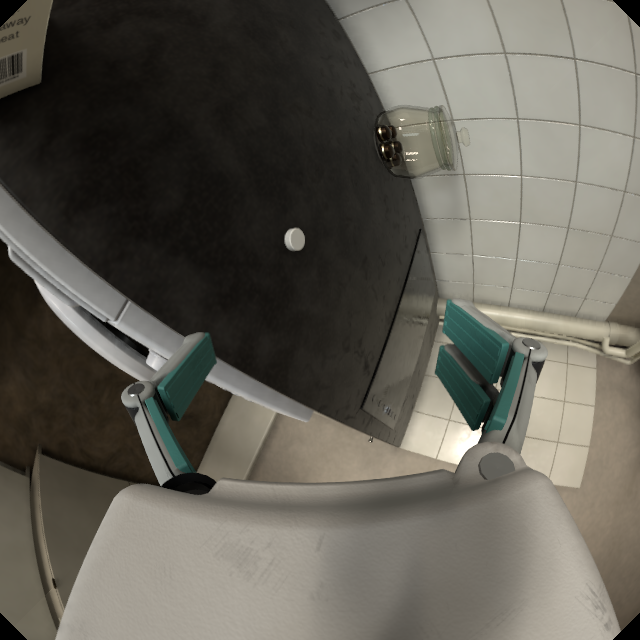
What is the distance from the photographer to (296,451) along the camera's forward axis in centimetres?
103.4

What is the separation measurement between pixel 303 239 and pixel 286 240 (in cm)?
2.3

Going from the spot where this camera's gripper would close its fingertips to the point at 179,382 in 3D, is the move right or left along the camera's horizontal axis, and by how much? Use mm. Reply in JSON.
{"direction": "left", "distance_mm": 61}

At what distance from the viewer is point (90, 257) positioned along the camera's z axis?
128 millimetres

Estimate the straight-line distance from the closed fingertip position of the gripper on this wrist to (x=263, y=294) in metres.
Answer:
0.15

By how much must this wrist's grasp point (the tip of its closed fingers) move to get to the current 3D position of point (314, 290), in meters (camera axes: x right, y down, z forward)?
(-0.011, -0.050, 0.204)

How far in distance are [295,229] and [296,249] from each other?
0.02 m

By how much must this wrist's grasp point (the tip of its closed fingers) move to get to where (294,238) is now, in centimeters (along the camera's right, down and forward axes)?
(-3.2, -10.3, 15.0)

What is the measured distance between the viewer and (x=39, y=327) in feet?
1.79

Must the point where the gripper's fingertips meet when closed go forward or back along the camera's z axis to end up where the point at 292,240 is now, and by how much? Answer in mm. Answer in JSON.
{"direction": "forward", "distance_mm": 148}

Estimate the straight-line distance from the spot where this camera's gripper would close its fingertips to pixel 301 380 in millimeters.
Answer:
219

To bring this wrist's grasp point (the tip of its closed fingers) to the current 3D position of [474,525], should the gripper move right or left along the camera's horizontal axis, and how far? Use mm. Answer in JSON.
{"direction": "right", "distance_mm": 18}

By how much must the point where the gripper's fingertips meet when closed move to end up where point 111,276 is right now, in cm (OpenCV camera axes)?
(-15.3, -4.3, 1.3)

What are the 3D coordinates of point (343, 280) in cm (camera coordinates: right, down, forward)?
(3.5, -5.9, 38.6)

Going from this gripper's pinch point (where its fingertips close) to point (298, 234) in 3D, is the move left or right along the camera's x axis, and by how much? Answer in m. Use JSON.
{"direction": "left", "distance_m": 0.028}

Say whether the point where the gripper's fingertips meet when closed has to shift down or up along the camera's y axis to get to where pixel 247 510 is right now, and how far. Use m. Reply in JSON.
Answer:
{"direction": "down", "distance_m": 0.017}

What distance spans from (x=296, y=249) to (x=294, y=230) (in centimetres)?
2.2

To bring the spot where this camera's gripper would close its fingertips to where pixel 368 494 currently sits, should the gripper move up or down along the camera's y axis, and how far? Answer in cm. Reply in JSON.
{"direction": "down", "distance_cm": 1.7}

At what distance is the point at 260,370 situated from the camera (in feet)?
0.91

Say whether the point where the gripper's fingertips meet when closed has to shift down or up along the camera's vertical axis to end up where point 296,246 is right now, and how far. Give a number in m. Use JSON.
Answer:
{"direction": "up", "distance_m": 0.094}
